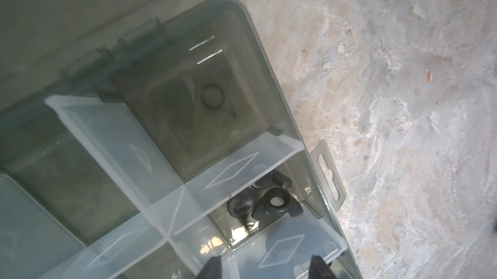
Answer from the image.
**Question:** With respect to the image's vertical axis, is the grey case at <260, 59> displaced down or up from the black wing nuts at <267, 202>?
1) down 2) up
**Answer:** 2) up

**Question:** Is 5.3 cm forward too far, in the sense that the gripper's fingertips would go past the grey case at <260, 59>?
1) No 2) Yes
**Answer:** 1) No

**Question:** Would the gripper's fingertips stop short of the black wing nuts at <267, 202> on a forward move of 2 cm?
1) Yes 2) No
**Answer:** 1) Yes

